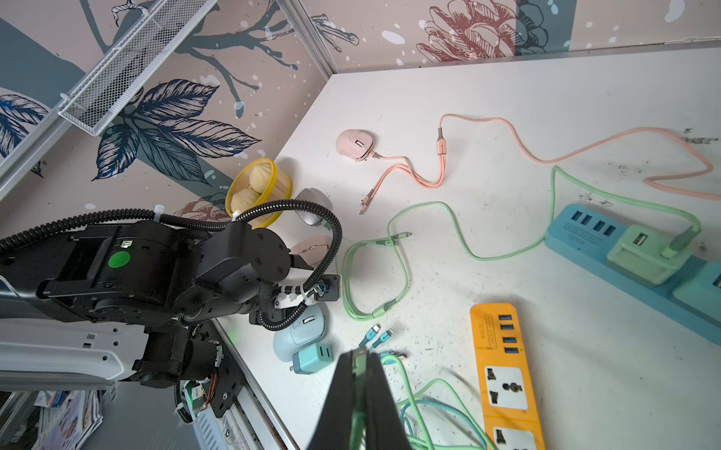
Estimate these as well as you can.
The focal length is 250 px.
Width of the pink mouse at pixel column 355, row 145 please. Measure in centimetres.
Answer:
6
Now determine: the pink mouse at pixel column 355, row 145 or the pale green lead at pixel column 357, row 406, which is farther from the camera?
Answer:
pink mouse
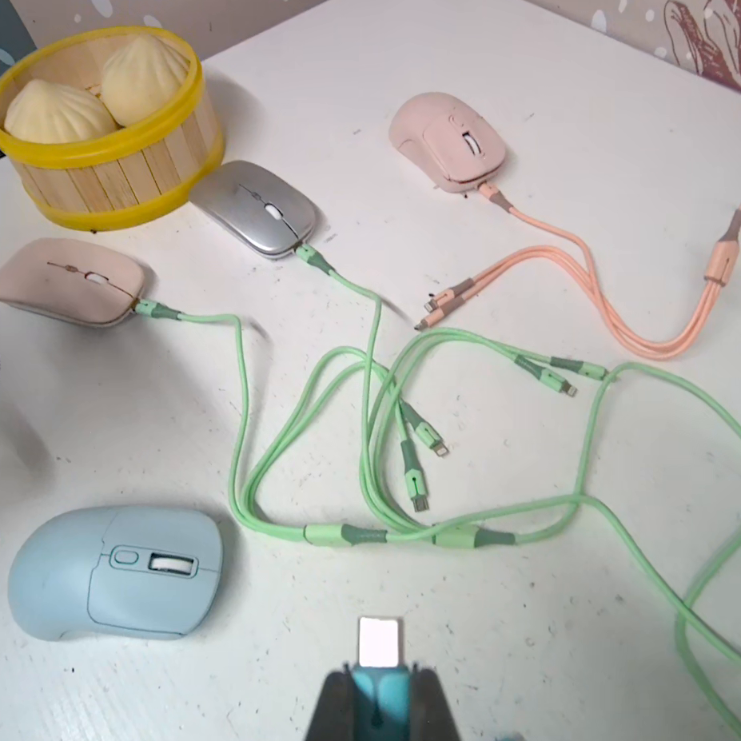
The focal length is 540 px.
Width of the flat pink mouse at pixel column 69, row 284 please. Measure in centimetres.
Answer:
6
Now determine: the flat pink mouse at pixel column 69, row 284 or the teal plug at pixel column 379, row 638, which is farther from the camera?
Answer:
flat pink mouse
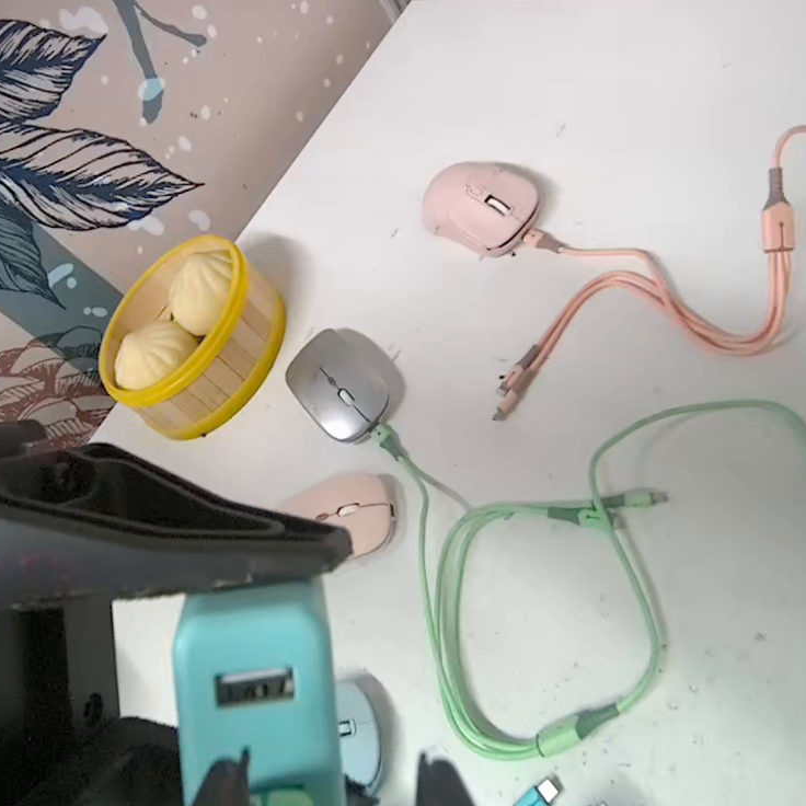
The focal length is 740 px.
Width of the grey mouse at pixel column 338, row 386 please. Measure in centimetres.
Answer:
6
Now determine: the dumpling basket at pixel column 235, row 367 or the green lead at pixel column 423, row 479, which is farther from the camera?
Answer:
dumpling basket
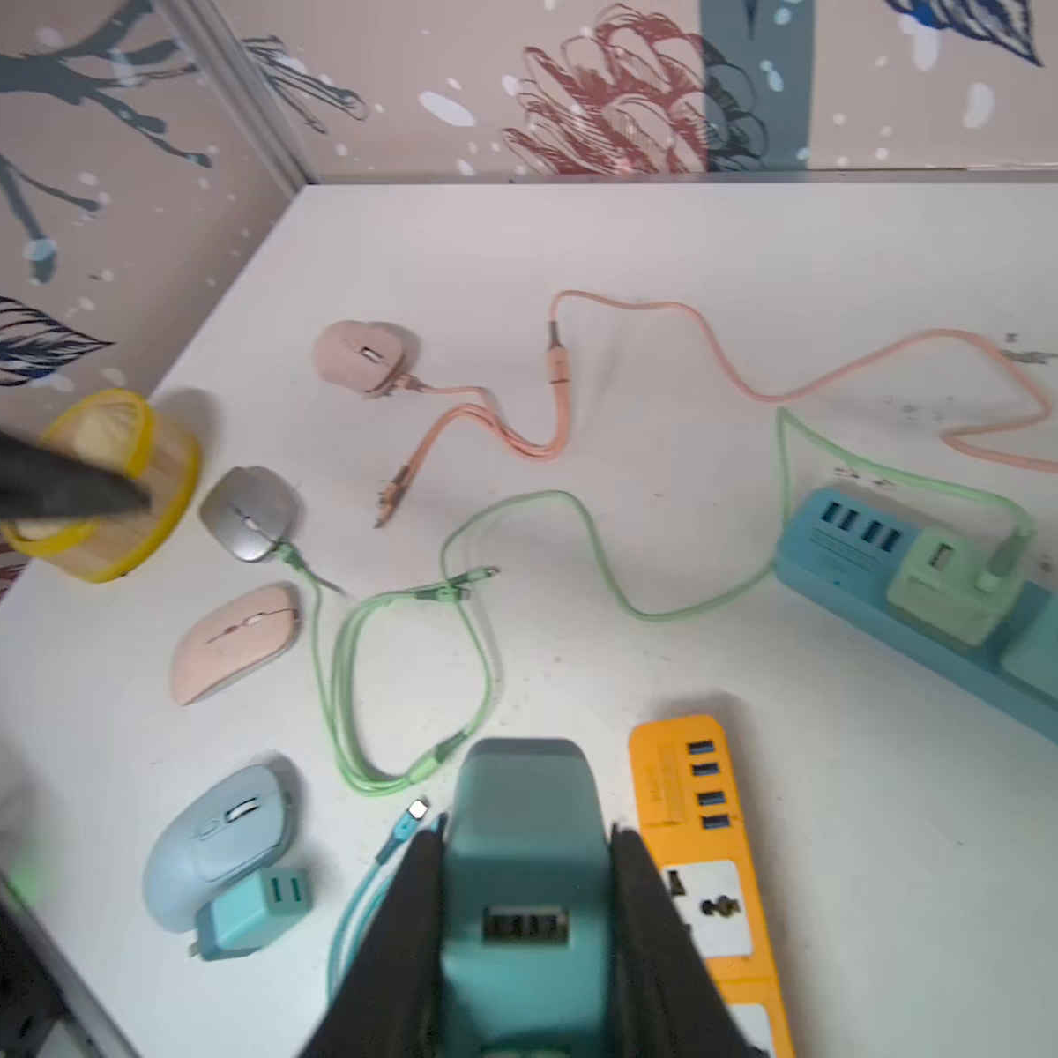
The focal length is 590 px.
Now determine: the grey mouse at pixel column 249, row 512 or the light blue mouse at pixel column 220, row 855, which is farther from the camera?
Answer:
grey mouse
